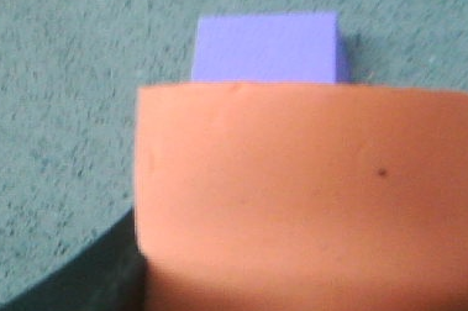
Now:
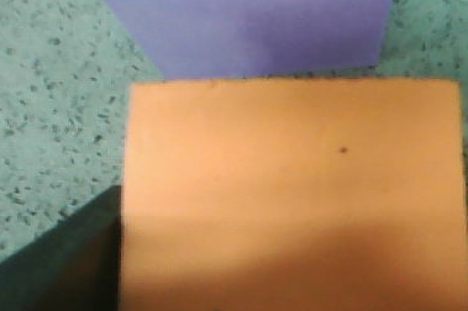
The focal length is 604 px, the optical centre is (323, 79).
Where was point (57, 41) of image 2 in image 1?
hidden
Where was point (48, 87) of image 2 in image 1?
hidden
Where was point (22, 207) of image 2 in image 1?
hidden
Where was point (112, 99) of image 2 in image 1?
hidden
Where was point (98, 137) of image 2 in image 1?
hidden
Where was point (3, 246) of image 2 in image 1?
hidden
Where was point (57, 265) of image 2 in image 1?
on the gripper
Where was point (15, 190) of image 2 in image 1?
hidden
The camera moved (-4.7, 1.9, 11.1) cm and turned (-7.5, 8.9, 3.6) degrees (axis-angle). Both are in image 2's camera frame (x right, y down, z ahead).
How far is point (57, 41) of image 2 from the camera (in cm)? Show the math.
Same point in image 1: hidden, so can't triangulate
Estimated depth ≈ 17.7 cm
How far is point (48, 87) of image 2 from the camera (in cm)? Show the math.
Same point in image 1: hidden, so can't triangulate
Estimated depth ≈ 17.3 cm
